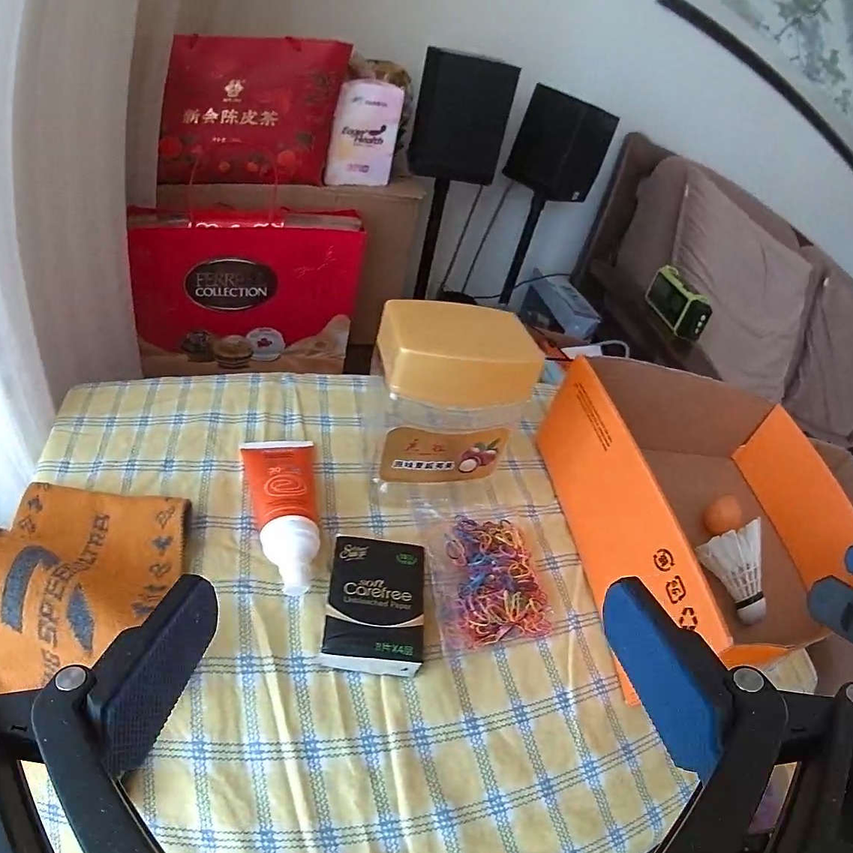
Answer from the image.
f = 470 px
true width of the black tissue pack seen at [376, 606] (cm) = 5.2
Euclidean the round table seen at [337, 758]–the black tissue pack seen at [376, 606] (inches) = 3.3
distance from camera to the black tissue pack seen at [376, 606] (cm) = 23.1
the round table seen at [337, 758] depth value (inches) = 7.5
